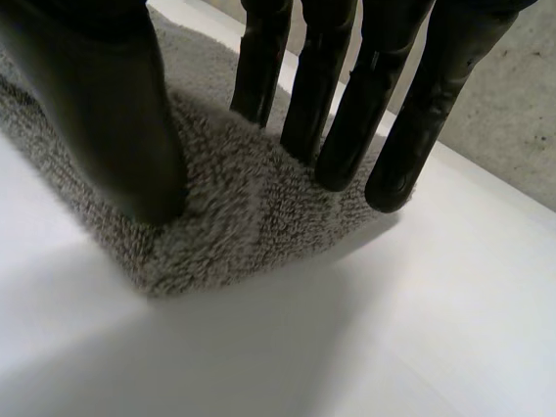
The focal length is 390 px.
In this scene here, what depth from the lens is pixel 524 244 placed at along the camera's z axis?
434 mm

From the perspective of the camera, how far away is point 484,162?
0.599 metres

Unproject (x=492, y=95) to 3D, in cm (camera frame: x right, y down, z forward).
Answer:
(31.9, -16.8, 57.7)

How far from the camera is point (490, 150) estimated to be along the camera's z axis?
23.29 inches

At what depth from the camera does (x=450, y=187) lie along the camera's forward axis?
0.480 metres

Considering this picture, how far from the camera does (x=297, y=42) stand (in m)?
0.744

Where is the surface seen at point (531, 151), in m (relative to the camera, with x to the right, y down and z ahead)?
(0.366, -0.083, 0.562)

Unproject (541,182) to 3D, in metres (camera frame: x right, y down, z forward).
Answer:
(0.381, -0.038, 0.562)

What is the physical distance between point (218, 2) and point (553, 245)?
773mm

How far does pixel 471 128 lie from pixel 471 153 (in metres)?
0.038

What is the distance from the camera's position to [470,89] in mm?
592

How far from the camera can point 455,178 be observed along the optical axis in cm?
51.0

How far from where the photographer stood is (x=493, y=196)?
515mm

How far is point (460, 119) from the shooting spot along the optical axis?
23.93 inches

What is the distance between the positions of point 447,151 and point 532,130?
0.378 ft

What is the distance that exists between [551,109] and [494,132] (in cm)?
7.4
